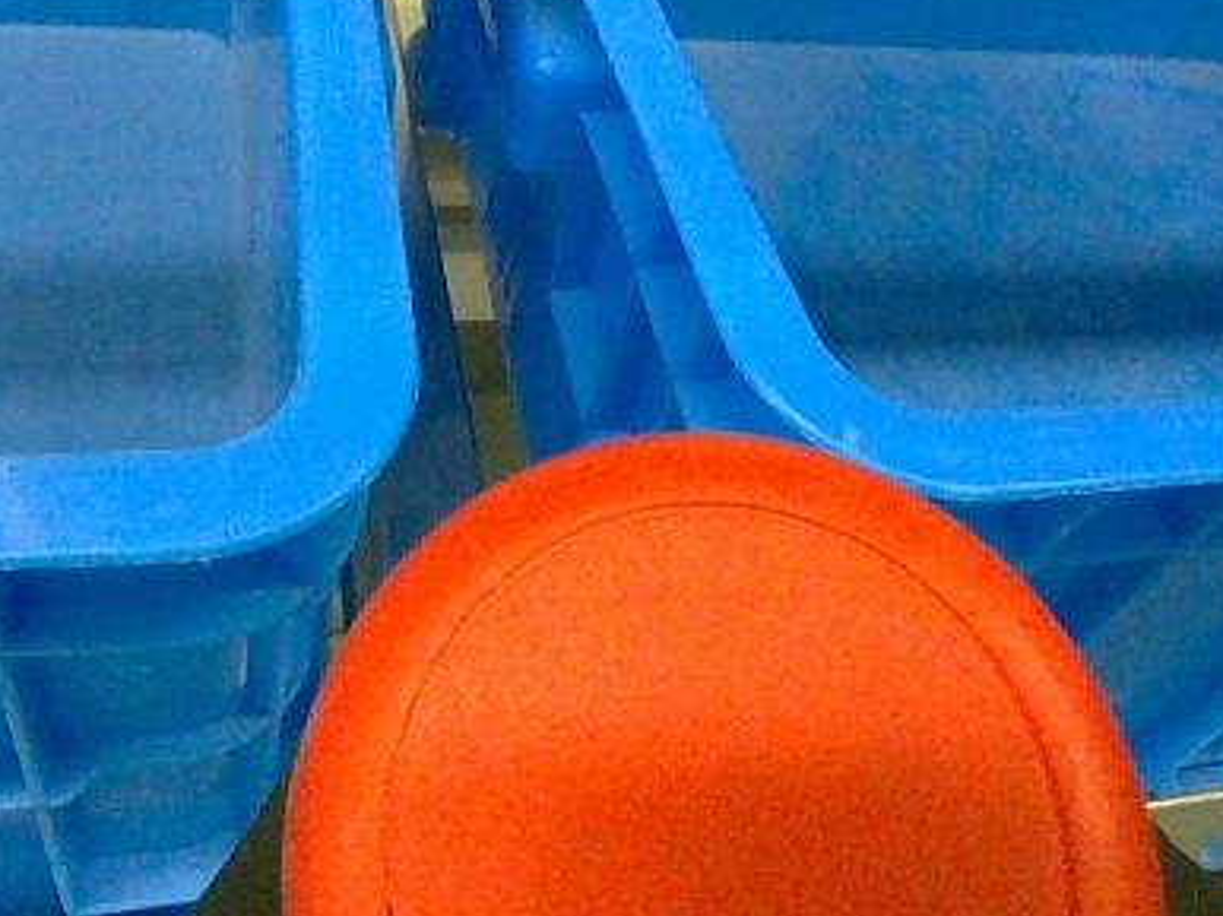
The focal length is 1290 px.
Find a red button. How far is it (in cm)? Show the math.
Position in the image: (727, 749)
Opposite edges: (308, 725), (1116, 725)
Span in the image = 1116 - 308 = 808 px
Real span: about 3.8 cm
Distance from the camera = focal length * real span / span in the image = 1290 * 3.8 / 808 = 6.1 cm
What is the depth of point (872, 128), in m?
0.50
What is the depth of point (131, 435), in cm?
34.6
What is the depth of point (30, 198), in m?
0.39
